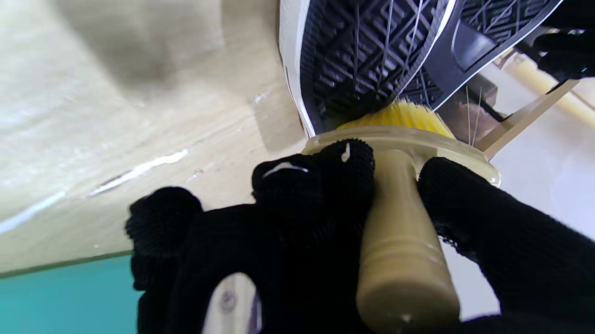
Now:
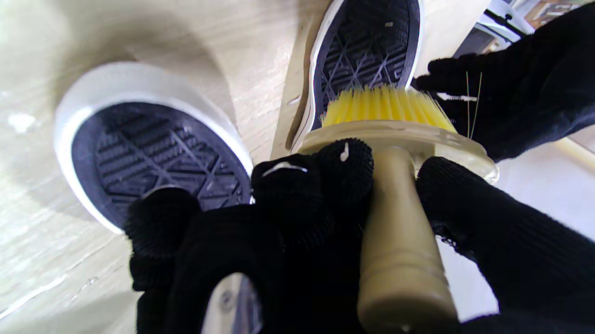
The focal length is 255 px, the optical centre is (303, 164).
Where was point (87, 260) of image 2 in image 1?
[204, 140]
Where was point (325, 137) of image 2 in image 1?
moved
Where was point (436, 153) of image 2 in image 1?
moved
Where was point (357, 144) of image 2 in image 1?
on the gripper
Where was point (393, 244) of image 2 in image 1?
on the gripper
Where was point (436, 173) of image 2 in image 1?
on the gripper
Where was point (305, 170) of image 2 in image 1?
on the gripper
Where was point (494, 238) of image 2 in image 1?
on the gripper
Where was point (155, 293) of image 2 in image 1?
on the gripper
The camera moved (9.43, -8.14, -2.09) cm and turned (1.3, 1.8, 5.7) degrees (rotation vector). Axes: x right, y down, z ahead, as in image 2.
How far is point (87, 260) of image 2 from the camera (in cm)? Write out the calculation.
Match in image 1: (204, 140)
Lens distortion: small
With the camera's turn undone = (204, 140) rotated by (-1.3, -1.8, -5.7) degrees = (193, 156)
Shift in x = 193 − 87 = 106 px
Pixels from centre = 193 − 303 = -110 px
Depth = (focal length × move right − pixels from centre × move ahead) ÷ shift = (255 × 9.43 − (-110) × (-2.09)) ÷ 106 = (2404.65 − 229.9) ÷ 106 = 2174.75 ÷ 106 = 20.5 cm
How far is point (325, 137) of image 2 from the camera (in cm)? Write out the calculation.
Match in image 1: it moved, so can't triangulate
Depth by eye ≈ 10.8 cm
